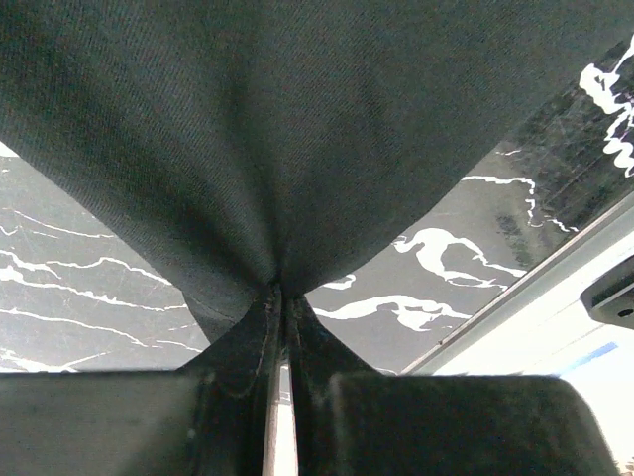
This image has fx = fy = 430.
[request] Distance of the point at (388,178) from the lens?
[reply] 12.8 centimetres
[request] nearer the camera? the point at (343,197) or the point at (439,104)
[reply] The point at (439,104)
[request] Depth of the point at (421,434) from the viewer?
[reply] 3.1 centimetres
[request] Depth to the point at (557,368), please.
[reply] 23.8 centimetres
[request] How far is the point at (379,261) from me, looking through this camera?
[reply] 15.9 centimetres
